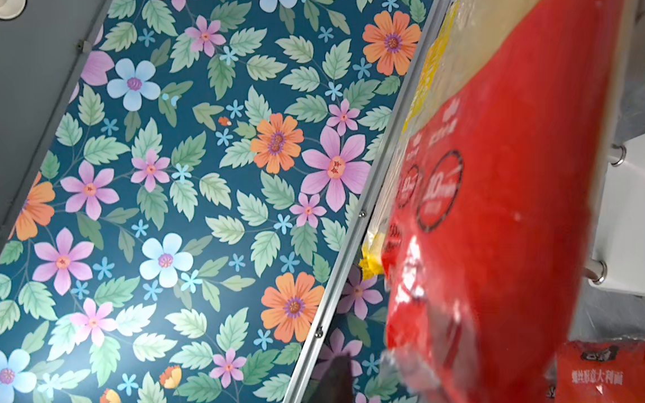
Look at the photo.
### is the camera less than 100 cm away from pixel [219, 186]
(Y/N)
Y

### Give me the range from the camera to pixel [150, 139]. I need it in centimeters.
76.6 cm

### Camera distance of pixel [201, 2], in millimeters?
733 mm

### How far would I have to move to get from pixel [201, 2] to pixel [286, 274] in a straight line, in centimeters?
49.6 cm

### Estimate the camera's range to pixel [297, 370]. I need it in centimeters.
73.0 cm

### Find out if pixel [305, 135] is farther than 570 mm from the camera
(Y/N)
Y

